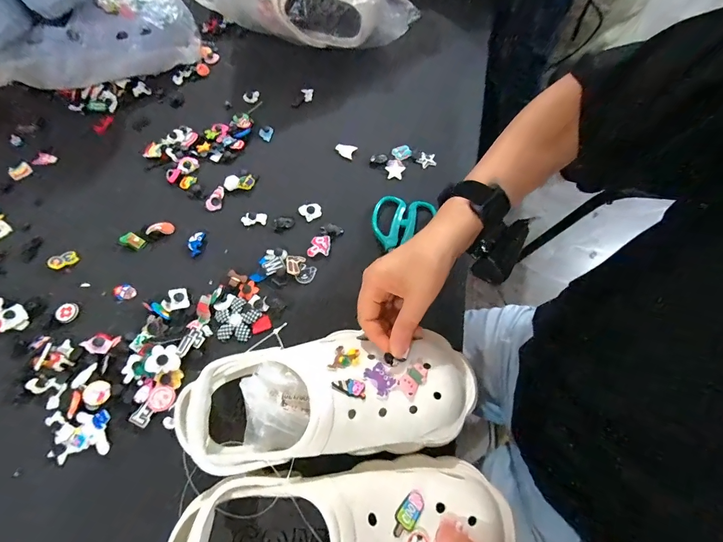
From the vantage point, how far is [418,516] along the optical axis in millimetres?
251

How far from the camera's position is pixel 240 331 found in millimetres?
400

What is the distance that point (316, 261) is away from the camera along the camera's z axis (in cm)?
43.9

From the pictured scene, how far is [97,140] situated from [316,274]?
1.482 ft

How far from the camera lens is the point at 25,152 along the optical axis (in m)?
0.551

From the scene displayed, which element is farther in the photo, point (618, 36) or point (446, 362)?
point (618, 36)

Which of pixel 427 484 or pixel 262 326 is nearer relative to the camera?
pixel 427 484

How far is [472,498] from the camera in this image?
26.7cm

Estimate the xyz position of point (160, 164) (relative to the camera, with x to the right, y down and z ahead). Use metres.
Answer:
(-0.307, -0.163, 0.523)

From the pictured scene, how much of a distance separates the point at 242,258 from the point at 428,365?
0.276 meters

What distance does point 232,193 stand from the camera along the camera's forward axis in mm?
493

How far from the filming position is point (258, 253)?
17.65 inches

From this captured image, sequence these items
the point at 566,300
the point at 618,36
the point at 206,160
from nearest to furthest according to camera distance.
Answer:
the point at 566,300, the point at 206,160, the point at 618,36

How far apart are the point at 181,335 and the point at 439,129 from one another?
57.5cm

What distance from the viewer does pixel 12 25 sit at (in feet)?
1.604

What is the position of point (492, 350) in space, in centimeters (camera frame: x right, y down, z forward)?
(21.6, 13.0, 56.3)

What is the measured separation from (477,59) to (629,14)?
1134 mm

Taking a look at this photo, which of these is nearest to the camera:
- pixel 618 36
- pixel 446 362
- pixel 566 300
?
pixel 446 362

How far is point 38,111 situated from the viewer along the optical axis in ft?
1.931

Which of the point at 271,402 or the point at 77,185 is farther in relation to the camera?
the point at 77,185

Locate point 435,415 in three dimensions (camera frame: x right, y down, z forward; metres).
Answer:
(0.062, 0.122, 0.288)

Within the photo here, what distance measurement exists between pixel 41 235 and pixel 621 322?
800mm

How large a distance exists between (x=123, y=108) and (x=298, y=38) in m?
0.325
